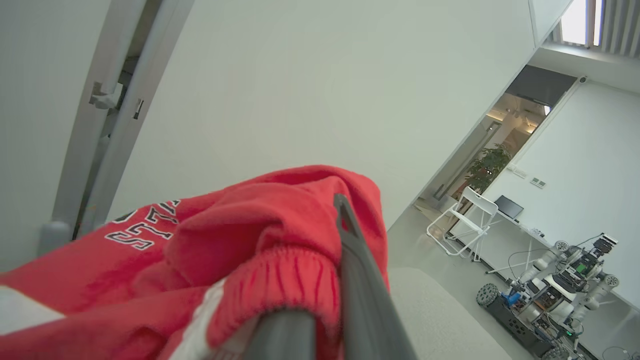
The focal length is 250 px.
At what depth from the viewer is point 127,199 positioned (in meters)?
0.477

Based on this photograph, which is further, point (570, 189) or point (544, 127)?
point (544, 127)

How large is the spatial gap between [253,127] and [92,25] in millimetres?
286

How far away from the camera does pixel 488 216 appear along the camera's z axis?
2.813m

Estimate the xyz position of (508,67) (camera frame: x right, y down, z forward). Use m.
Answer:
(0.669, -0.393, 0.838)

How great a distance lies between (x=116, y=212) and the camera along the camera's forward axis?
18.77 inches

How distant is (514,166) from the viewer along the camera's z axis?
3032mm

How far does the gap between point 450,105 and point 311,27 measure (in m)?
0.561

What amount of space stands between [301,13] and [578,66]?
3684 millimetres

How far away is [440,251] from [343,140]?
2.670 m

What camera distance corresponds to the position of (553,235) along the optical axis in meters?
2.611

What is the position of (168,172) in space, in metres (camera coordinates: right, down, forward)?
(-0.302, -0.013, 0.489)

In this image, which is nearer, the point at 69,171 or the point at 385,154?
the point at 69,171

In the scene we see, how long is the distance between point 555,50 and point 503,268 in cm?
256.6

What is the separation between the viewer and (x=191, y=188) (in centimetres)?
53.2

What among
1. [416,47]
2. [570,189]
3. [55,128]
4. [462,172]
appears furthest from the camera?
[462,172]

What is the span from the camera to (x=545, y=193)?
2.732 meters

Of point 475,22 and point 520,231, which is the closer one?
point 475,22

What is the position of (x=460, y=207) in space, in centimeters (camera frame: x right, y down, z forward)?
(179.7, 36.0, 308.5)

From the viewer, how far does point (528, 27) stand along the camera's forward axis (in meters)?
0.767

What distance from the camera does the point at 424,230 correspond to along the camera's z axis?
310.9cm

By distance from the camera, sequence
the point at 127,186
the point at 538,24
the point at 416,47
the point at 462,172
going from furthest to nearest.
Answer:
the point at 462,172 → the point at 538,24 → the point at 416,47 → the point at 127,186

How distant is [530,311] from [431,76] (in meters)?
2.112
